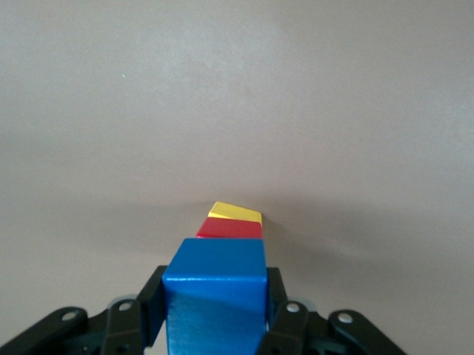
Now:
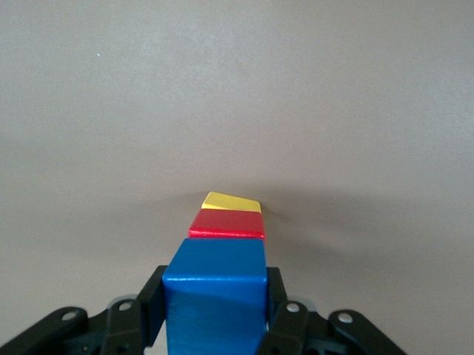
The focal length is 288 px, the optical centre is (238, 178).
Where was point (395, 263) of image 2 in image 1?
[386, 276]
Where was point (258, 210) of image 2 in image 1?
[259, 221]
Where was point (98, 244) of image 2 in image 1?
[113, 244]
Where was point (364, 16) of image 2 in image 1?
[362, 49]
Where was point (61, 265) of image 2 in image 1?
[79, 261]
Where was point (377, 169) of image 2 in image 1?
[371, 188]
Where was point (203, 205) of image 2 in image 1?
[209, 214]
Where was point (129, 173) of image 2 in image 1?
[145, 181]
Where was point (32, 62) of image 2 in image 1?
[65, 80]
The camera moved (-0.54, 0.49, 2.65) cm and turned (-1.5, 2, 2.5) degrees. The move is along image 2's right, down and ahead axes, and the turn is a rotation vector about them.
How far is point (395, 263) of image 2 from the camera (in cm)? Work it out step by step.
Same point in image 1: (386, 276)
Lens distortion: small
With the camera's turn undone = (386, 276) rotated by (1.5, -2, -2.5) degrees = (376, 260)
Shift in x = 376 − 395 = -19 px
Pixels from centre = 376 − 238 = 138 px
Depth = (focal length × move right − pixels from centre × move ahead) ÷ shift = (288 × (-0.54) − 138 × 2.65) ÷ (-19) = (-155.52 − 365.7) ÷ (-19) = -521.22 ÷ (-19) = 27.4 cm
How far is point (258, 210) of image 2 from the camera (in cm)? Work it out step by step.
Same point in image 1: (259, 221)
Lens distortion: small
With the camera's turn undone = (259, 221) rotated by (1.5, -2, -2.5) degrees = (251, 213)
Shift in x = 251 − 258 = -7 px, too small to triangulate
Depth ≈ 25.0 cm
